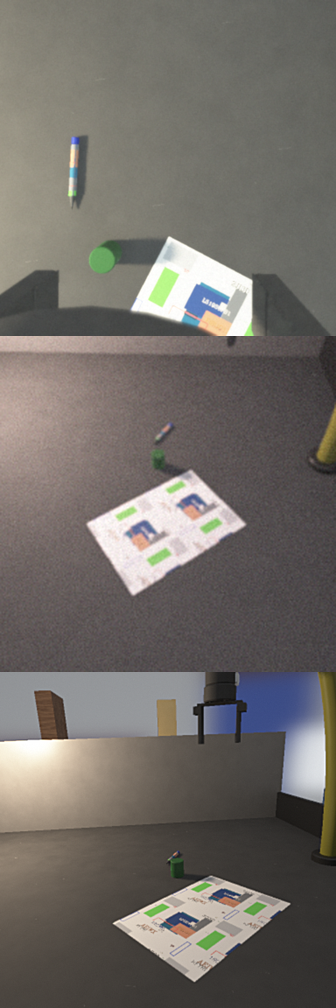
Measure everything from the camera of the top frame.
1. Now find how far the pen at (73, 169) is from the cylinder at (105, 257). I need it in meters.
Approximately 0.127 meters.
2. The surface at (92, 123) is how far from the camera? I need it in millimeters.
Approximately 460 millimeters.
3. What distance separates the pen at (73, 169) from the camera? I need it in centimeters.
Approximately 45.1 centimeters.
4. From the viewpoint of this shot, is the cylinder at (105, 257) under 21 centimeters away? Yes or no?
No.
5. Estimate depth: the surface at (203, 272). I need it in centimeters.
Approximately 44.8 centimeters.
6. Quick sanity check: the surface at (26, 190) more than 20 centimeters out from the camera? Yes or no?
Yes.
